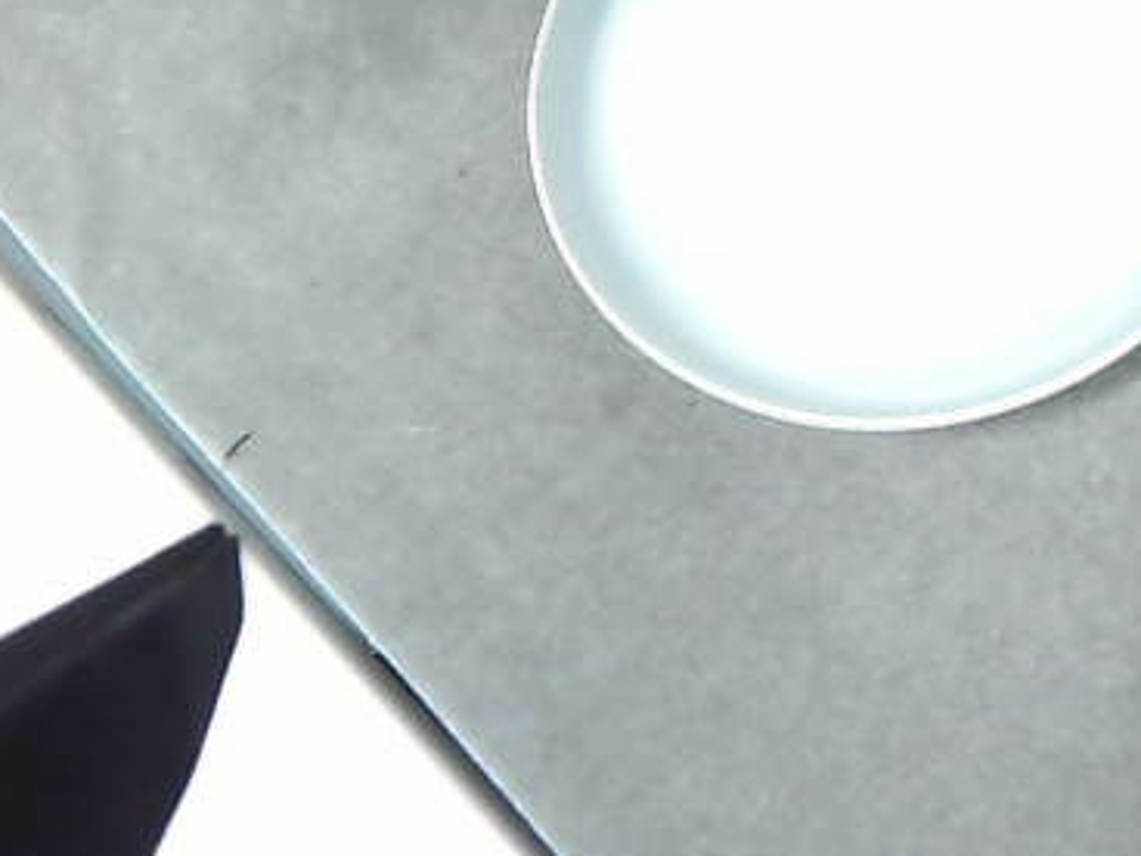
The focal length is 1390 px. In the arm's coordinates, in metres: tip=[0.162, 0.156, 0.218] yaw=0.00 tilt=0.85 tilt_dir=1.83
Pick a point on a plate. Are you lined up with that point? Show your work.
Plate: pixel (906, 110)
Going straight down, the gripper lands at: (1008, 761)
Error right in the image ≈ -0.013 m
Error up in the image ≈ 0.152 m
Image right, in the arm's axes = (cos(yaw), sin(yaw)) = (cos(0.00), sin(0.00)) = (1.000, 0.000)
Image up, in the arm's axes = (-sin(yaw), cos(yaw)) = (0.000, 1.000)
Move = error right × image right + error up × image up = -0.013 × (1.000, 0.000) + 0.152 × (0.000, 1.000) = (-0.013, 0.152) m
Goal = tip + move = (0.162, 0.156) + (-0.013, 0.152) = (0.149, 0.308) m
Length of the move = √((-0.013)² + 0.152²) = 0.153 m
Lined up (within 0.02 m)? 0.153 ≥ 0.02, so no
